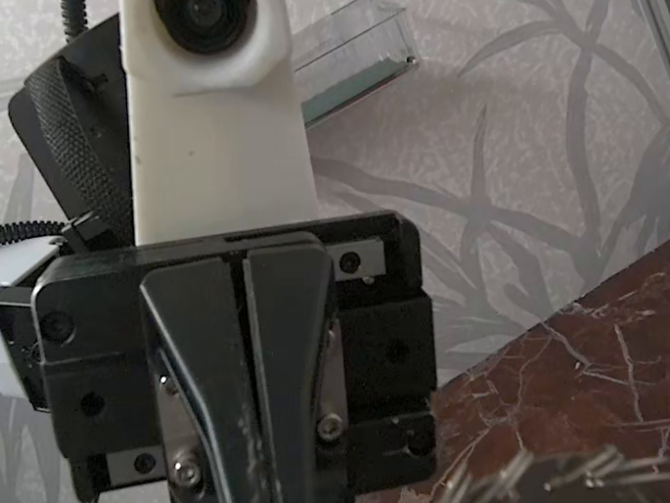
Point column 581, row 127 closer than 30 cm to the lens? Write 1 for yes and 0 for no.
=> 0
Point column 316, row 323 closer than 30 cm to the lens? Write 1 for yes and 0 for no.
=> 1
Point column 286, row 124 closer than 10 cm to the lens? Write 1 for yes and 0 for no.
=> 0
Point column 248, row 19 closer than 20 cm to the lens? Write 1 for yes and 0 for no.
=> 1
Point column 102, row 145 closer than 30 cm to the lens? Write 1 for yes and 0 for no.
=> 1
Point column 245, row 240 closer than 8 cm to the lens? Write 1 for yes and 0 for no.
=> 0
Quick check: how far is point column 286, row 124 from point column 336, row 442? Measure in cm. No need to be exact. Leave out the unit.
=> 7
